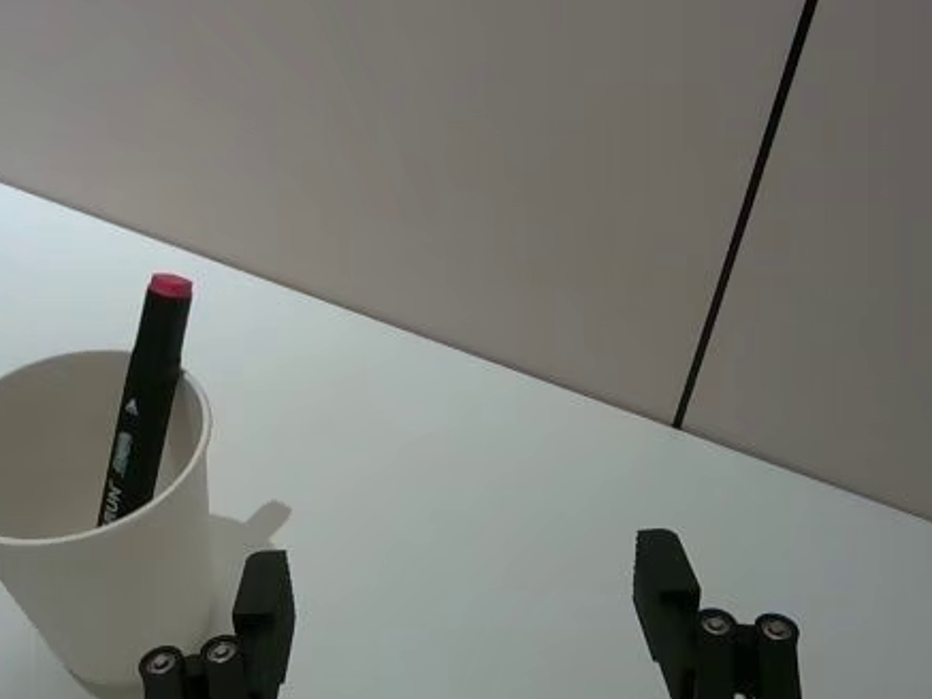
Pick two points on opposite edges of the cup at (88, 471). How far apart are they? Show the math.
Physical size ≈ 12.4 cm
Edges: (9, 375), (209, 619)
Size in pixels = √((209 - 9)² + (619 - 375)²) = 315 px
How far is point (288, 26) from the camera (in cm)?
42.0
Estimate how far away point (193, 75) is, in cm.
47.2
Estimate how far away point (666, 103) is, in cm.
35.0
